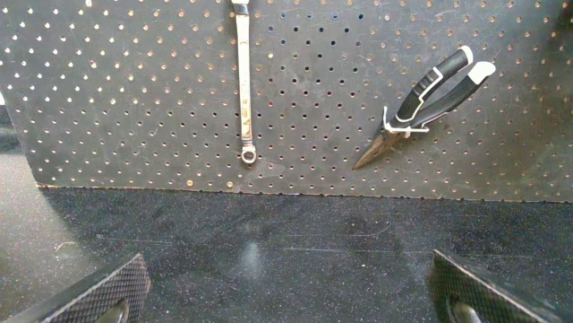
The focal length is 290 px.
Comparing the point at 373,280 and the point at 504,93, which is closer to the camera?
the point at 373,280

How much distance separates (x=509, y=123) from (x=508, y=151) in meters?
0.04

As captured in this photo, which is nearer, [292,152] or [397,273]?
[397,273]

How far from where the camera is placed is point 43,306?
2.60 inches

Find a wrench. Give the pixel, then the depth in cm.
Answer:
(242, 81), 31.3 cm

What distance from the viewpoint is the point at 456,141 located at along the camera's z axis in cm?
33.7

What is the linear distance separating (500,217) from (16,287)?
1.664 ft

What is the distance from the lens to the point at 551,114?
318 mm

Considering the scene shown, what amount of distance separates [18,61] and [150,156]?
0.17 m

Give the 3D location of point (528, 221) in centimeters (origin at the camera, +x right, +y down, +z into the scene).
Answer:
(29.0, 6.9, 33.6)

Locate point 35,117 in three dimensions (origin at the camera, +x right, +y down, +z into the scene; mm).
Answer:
(-299, -54, 350)

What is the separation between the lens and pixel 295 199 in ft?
1.21

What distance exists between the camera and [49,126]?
0.35 metres

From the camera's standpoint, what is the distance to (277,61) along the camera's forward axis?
309 millimetres

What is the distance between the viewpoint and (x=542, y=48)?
29.2 centimetres

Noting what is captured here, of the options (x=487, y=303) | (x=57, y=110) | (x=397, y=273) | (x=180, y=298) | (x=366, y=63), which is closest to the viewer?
(x=487, y=303)

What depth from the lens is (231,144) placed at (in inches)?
13.91

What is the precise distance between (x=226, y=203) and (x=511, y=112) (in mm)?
344
